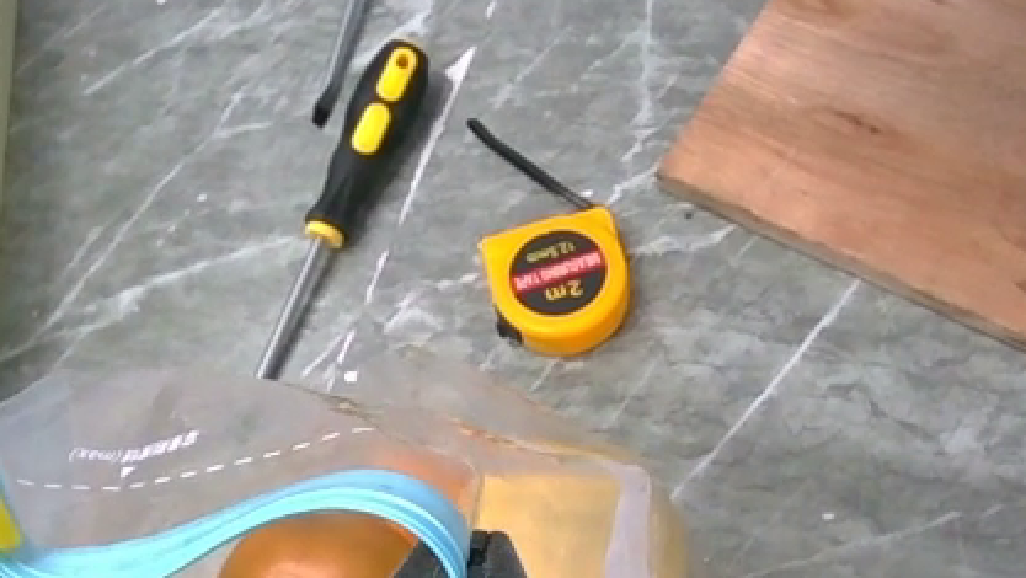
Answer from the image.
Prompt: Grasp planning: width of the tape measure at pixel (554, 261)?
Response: ~54 millimeters

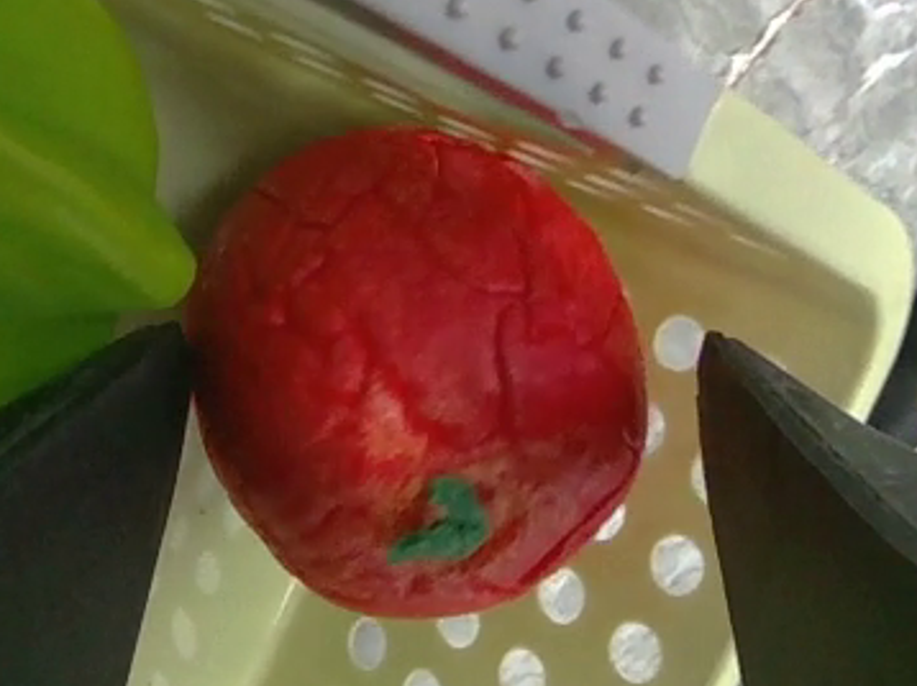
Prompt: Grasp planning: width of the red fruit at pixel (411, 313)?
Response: ~54 millimeters

